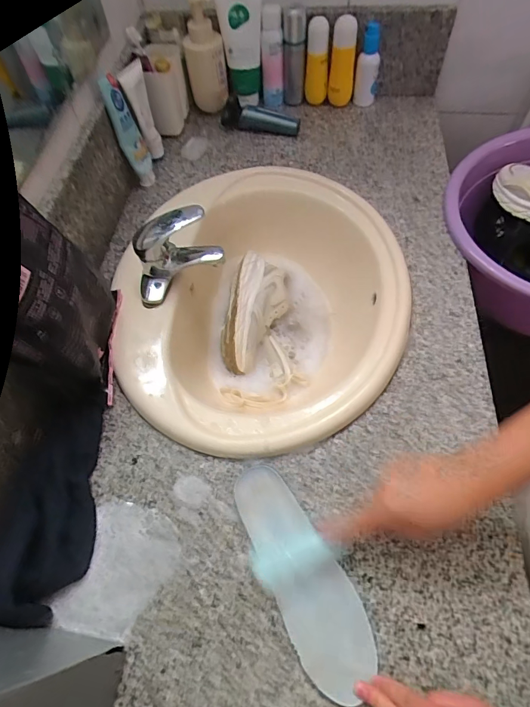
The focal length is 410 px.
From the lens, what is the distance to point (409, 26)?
776 mm

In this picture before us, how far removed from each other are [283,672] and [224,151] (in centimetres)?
84.9

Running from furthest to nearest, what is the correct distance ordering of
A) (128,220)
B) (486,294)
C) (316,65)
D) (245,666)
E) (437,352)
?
(316,65)
(128,220)
(486,294)
(437,352)
(245,666)

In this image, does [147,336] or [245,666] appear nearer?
[245,666]

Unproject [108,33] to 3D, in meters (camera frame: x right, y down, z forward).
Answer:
(-0.271, -0.554, 0.710)

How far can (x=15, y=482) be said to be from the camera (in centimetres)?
46.9

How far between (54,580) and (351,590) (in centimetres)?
31.7

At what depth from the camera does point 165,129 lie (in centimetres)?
85.4

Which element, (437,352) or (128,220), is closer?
(437,352)

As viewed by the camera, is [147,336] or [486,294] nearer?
[147,336]

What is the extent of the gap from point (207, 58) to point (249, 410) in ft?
2.28

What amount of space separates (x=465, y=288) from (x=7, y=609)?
0.70 metres

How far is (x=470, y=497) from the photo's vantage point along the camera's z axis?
388mm

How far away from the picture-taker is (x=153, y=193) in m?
0.77

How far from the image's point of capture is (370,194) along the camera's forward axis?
737 mm

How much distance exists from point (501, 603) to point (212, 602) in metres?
0.30

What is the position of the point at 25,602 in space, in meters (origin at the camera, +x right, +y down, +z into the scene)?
(-0.242, 0.252, 0.415)

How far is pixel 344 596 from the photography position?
1.417 feet

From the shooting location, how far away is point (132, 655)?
0.42 m

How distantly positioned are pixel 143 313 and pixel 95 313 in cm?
8.1

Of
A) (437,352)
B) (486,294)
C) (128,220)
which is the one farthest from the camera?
(128,220)

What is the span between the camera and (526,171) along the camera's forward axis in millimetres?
741

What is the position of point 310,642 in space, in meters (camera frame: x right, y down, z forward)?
(0.046, 0.290, 0.412)
